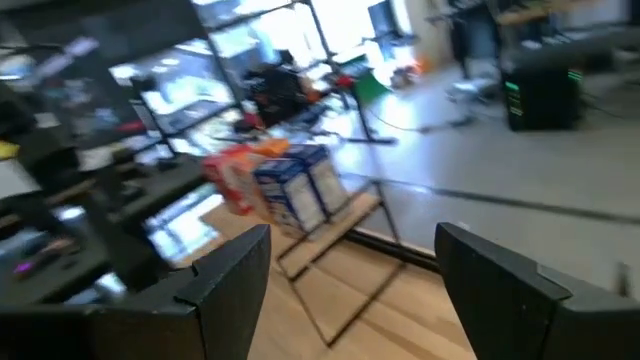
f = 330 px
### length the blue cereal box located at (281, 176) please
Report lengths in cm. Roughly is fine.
12

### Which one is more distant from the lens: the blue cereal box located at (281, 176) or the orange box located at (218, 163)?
orange box

